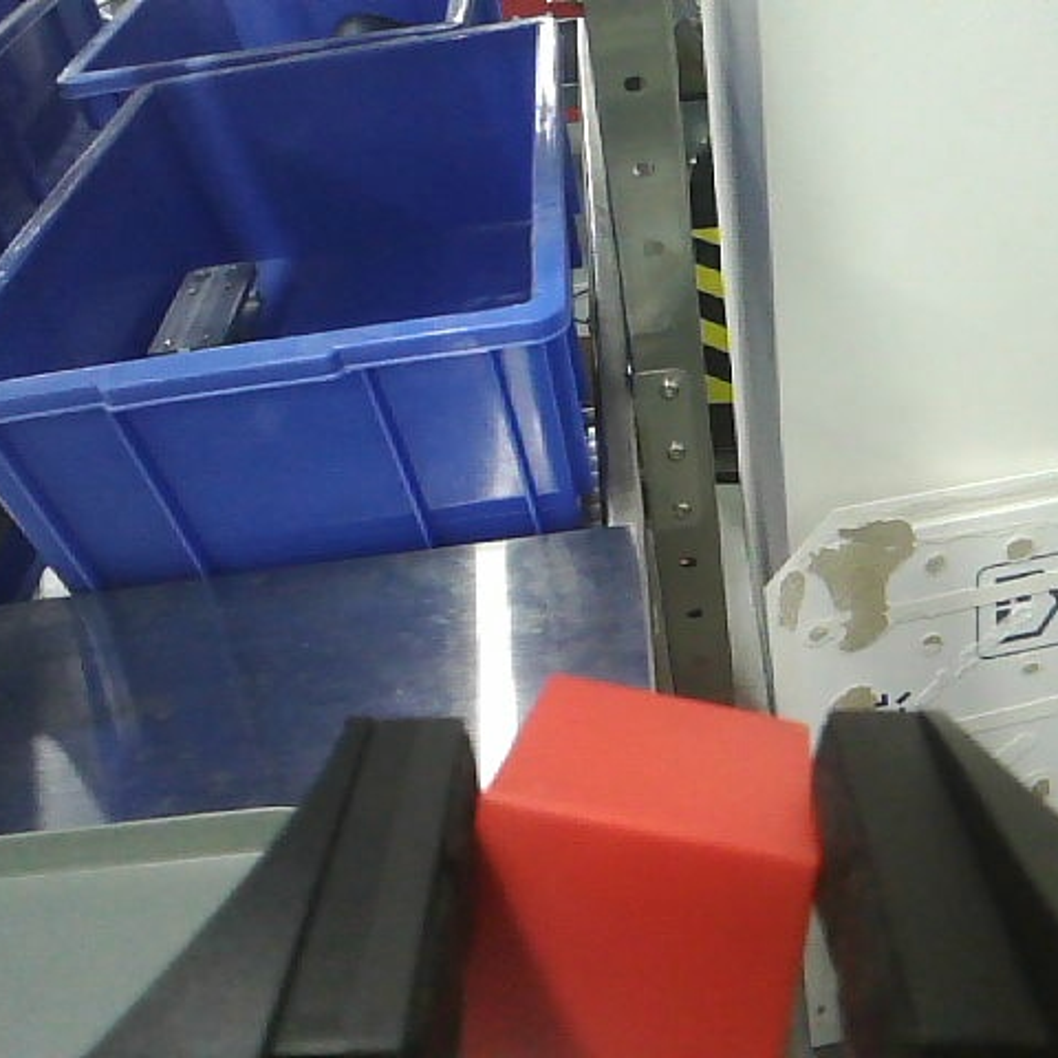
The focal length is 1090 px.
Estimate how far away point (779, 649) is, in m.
0.951
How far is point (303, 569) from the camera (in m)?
0.645
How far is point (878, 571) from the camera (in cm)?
92.4
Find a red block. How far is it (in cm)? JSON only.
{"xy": [644, 862], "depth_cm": 9.3}
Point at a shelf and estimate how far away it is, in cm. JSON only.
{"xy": [640, 331], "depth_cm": 73.9}
